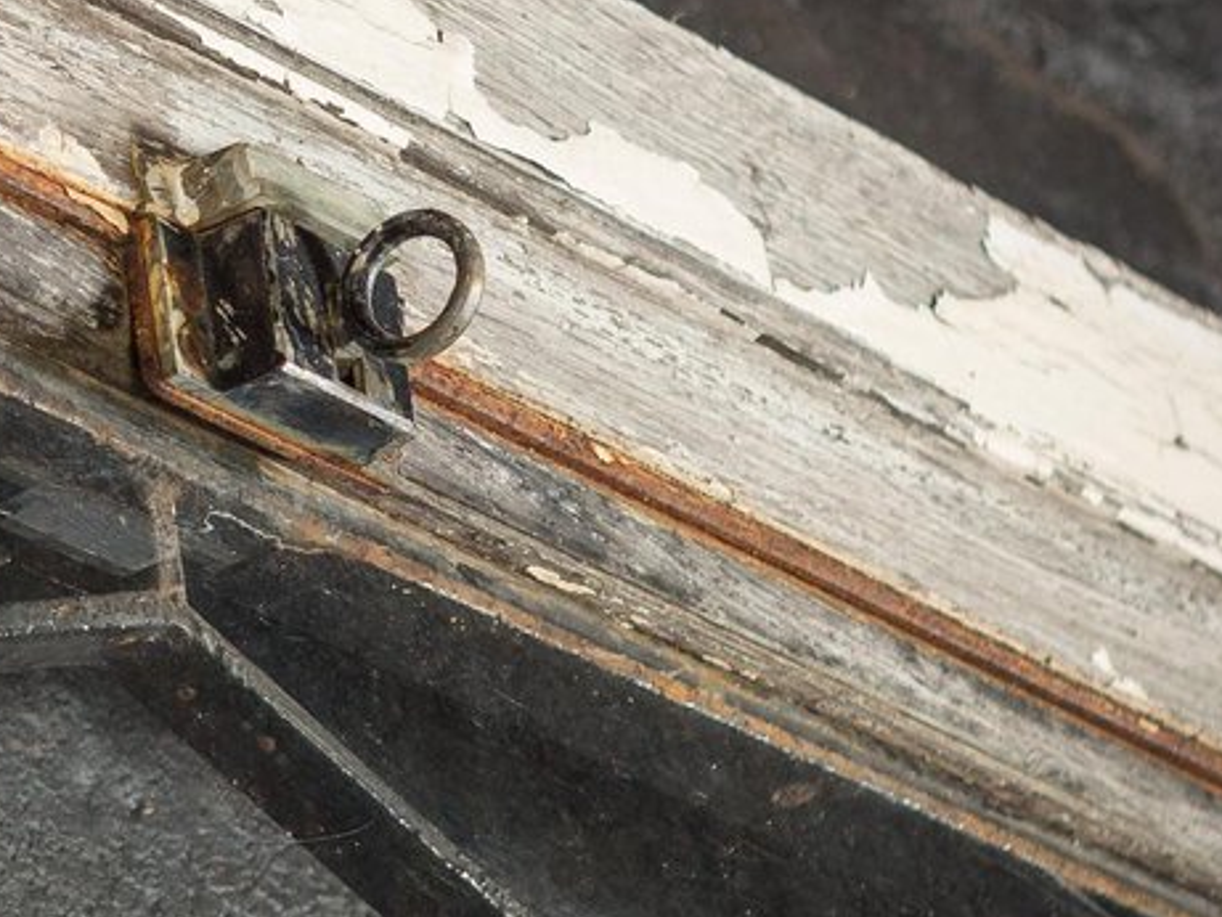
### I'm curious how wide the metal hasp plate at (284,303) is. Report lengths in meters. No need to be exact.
0.04 meters

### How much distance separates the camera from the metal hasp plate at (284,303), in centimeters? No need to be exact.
53 centimeters

